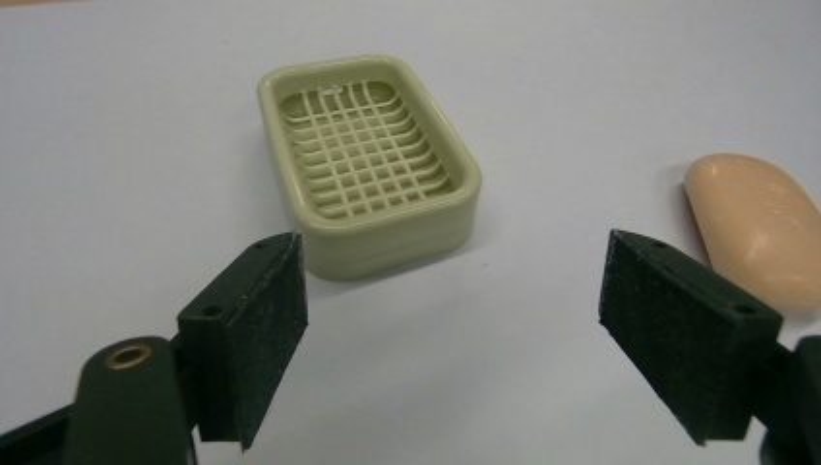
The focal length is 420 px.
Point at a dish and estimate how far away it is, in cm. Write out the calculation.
Pixel: (368, 159)
Opposite edges: (281, 185), (455, 133)
Apparent size = sqrt((455 - 281)**2 + (185 - 133)**2) = 182 px
Actual size ~ 8.5 cm
Distance = focal length * actual size / apparent size = 420 * 8.5 / 182 = 19.6 cm
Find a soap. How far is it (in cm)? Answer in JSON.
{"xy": [765, 227], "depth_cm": 18.7}
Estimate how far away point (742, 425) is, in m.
0.068
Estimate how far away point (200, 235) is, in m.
0.196
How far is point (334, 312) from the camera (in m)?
0.176
